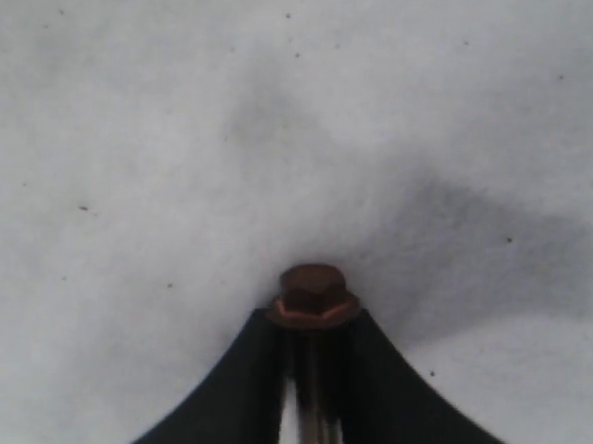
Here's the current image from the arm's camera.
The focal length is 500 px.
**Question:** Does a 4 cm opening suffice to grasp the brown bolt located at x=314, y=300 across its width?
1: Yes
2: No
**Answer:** 1

